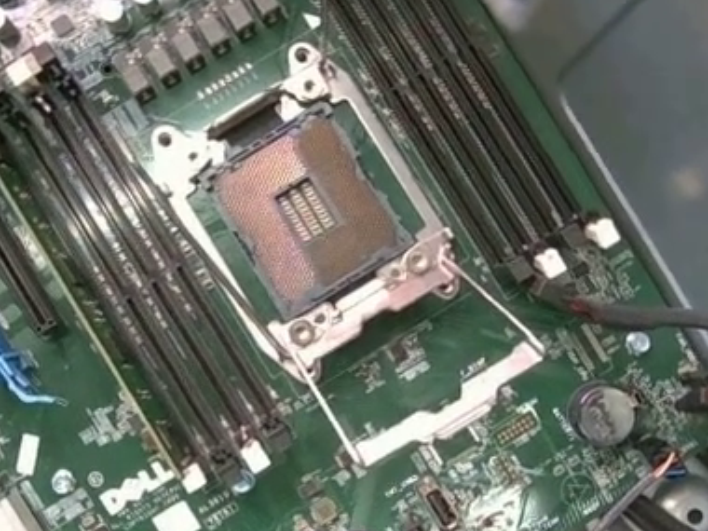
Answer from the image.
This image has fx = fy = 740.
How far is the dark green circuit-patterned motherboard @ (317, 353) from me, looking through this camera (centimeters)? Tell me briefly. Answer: The z-distance from the camera to the dark green circuit-patterned motherboard @ (317, 353) is 23.8 cm.
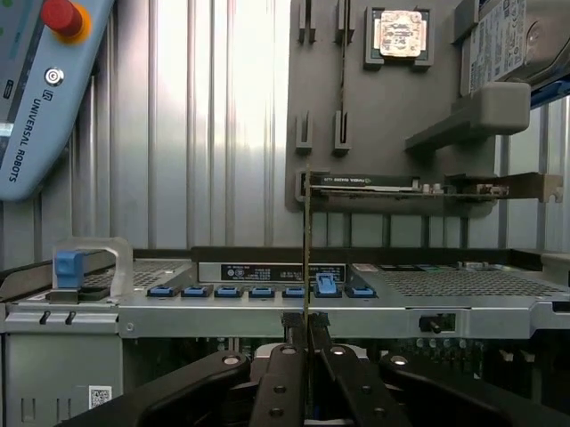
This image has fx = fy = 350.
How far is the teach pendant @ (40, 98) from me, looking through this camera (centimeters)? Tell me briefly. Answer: The z-distance from the camera to the teach pendant @ (40, 98) is 31.6 cm.
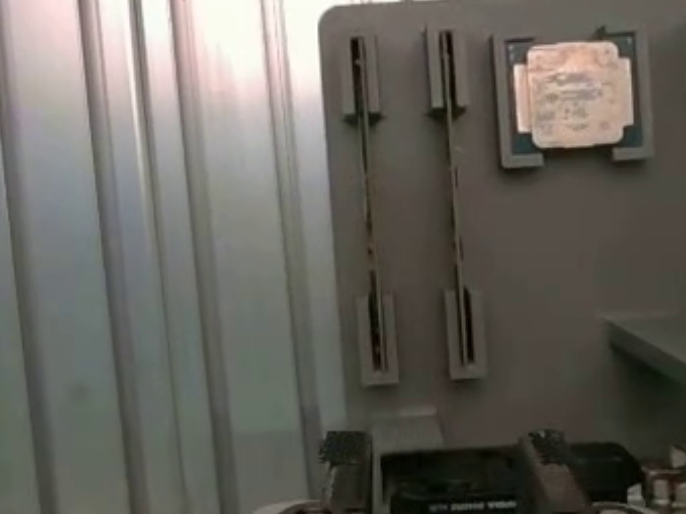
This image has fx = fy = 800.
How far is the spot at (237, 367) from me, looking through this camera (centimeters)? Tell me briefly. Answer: The z-distance from the camera to the spot at (237, 367) is 35.8 cm.
